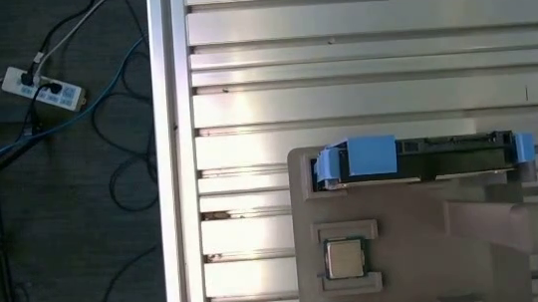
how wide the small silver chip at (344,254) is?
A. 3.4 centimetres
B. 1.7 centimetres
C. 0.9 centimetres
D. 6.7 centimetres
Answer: A. 3.4 centimetres
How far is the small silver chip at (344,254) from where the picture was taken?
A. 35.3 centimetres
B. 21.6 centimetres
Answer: A. 35.3 centimetres
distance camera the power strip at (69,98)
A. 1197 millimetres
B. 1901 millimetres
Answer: A. 1197 millimetres
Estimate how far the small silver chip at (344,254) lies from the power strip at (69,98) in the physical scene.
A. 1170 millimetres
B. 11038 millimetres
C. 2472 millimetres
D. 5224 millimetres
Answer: A. 1170 millimetres
